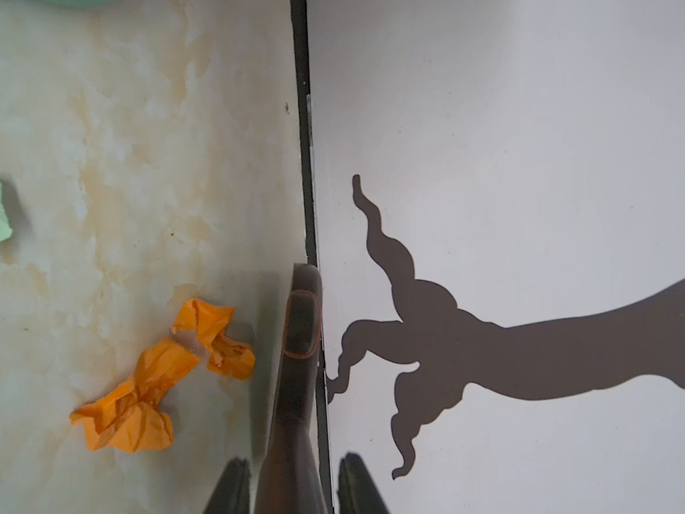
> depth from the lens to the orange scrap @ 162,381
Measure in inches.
~7.7 inches.
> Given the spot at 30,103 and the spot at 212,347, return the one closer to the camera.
The spot at 30,103.
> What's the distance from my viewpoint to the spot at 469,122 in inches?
~11.7 inches.
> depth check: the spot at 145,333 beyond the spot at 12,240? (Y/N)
Y.
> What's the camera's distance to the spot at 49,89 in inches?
~6.2 inches.
